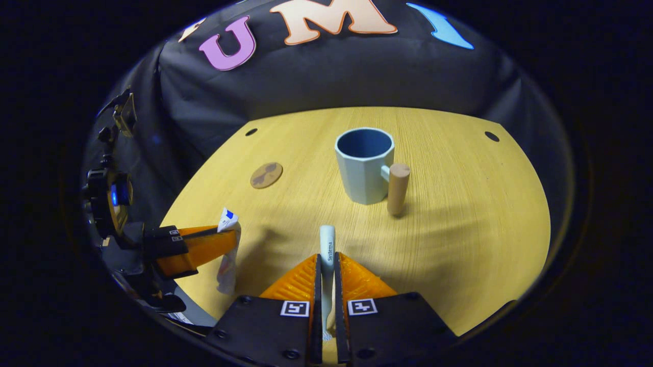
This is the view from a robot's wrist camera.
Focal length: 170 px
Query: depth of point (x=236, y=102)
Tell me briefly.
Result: Around 504 mm.
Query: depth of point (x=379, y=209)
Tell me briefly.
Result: Around 243 mm.
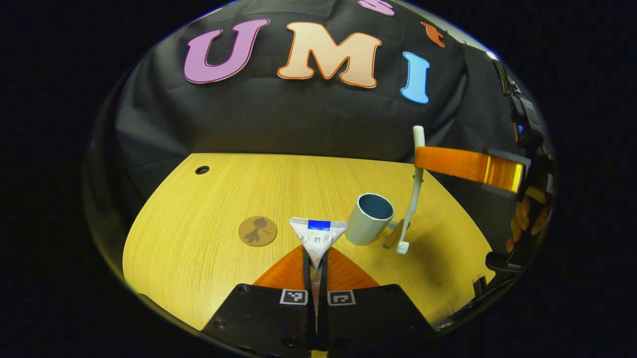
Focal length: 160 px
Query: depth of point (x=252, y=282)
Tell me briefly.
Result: Around 193 mm.
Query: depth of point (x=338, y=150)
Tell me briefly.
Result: Around 631 mm.
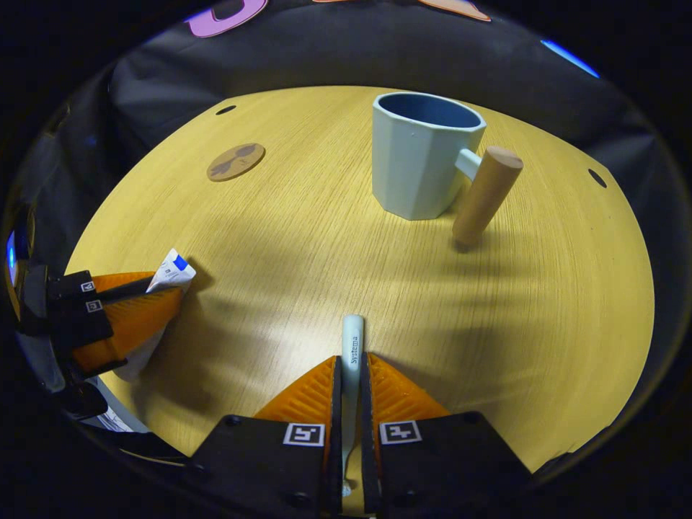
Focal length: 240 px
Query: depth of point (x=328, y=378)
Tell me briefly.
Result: Around 110 mm.
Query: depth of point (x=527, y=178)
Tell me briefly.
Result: Around 211 mm.
